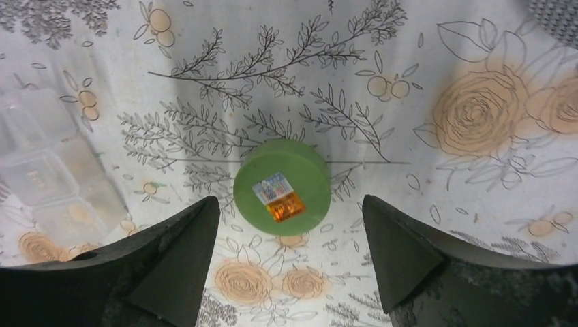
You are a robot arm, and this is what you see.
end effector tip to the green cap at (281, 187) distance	10 mm
